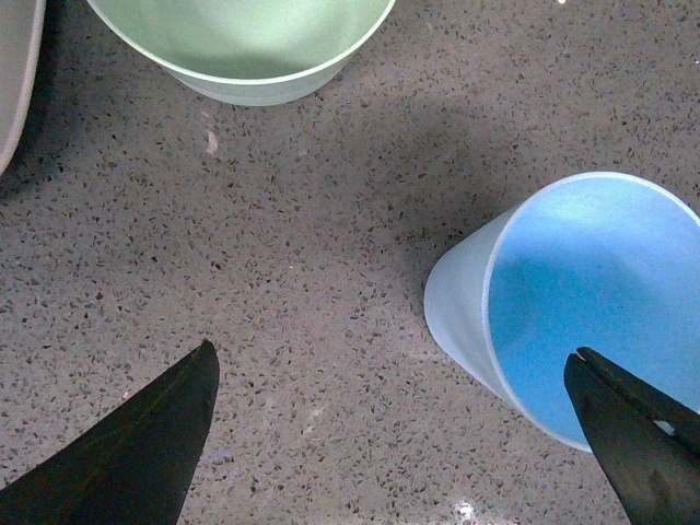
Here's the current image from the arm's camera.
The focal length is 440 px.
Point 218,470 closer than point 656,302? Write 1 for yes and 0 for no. 0
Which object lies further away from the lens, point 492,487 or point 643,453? point 492,487
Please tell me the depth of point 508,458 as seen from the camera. 19.8 cm
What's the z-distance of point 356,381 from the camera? 19.0 cm
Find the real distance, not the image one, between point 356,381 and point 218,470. 6.7 cm
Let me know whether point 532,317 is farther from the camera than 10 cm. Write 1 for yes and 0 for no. 1
